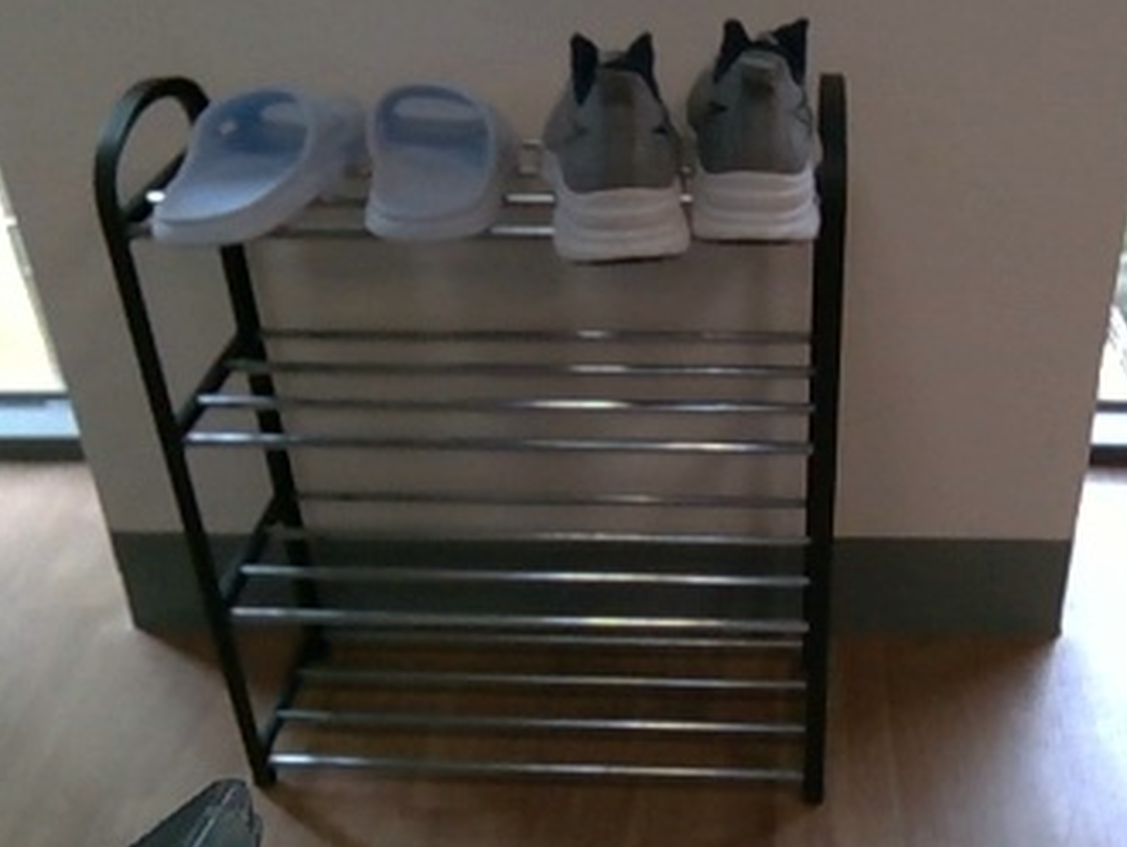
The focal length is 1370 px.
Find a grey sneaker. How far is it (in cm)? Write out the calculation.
Location: (613, 141)
Opposite edges: (604, 57), (621, 258)
Apparent size = sqrt((621 - 604)^2 + (258 - 57)^2) = 202 px
True size: about 13.3 cm
Distance from the camera = focal length * true size / apparent size = 1370 * 13.3 / 202 = 90.2 cm
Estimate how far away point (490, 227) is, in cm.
99.1
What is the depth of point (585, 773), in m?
1.131
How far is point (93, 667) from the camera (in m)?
1.299
